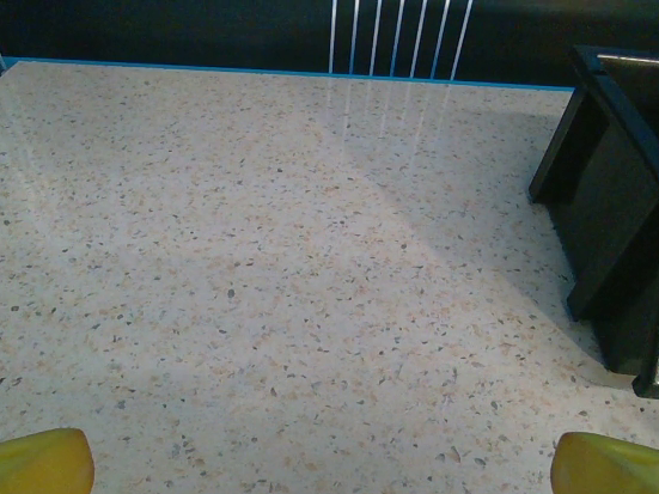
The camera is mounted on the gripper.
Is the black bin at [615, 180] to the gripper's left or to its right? To center on the black bin, the arm must translate right.
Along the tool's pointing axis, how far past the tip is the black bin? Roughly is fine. Along the tool axis, the black bin sits beyond the tool tip by 13 cm.
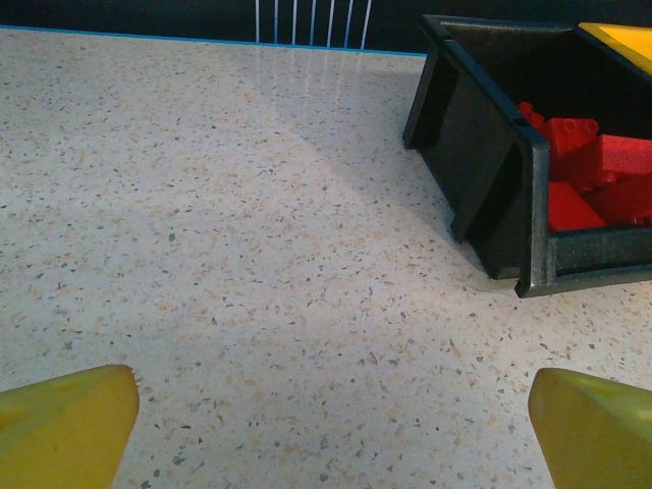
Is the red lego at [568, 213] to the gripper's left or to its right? To center on the red lego at [568, 213], the arm must translate right.
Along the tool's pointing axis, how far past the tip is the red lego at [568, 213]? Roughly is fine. Along the tool axis, the red lego at [568, 213] sits beyond the tool tip by 13 cm.
